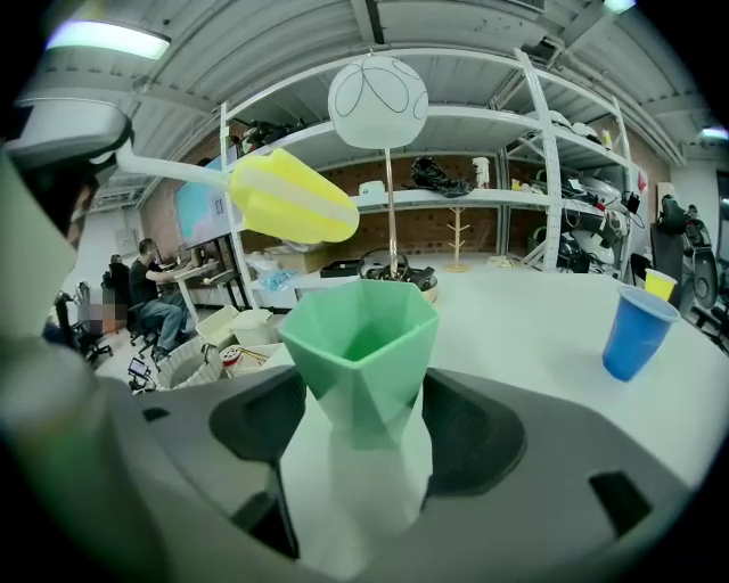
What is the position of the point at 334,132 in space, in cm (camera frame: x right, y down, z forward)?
(-14.5, -80.1, 71.2)

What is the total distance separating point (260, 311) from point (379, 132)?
1.302 m

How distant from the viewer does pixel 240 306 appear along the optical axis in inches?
73.33

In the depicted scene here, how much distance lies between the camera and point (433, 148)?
40.64 inches

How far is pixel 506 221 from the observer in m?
1.114

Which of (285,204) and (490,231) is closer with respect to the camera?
(285,204)

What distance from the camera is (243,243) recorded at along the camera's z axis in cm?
176.2

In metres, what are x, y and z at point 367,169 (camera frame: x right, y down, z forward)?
(0.043, -0.981, 1.275)

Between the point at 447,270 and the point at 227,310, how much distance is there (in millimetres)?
1692

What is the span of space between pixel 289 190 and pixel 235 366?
124.1 centimetres

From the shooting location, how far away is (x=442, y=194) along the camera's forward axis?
68.2cm

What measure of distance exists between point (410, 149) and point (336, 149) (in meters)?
0.553

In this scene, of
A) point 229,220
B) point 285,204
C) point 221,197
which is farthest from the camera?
point 221,197

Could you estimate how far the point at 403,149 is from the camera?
3.512ft

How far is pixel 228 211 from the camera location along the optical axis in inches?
37.37

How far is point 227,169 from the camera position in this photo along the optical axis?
0.841 m

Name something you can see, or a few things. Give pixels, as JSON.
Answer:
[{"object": "cup", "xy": [362, 342]}]

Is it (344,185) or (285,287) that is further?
(344,185)
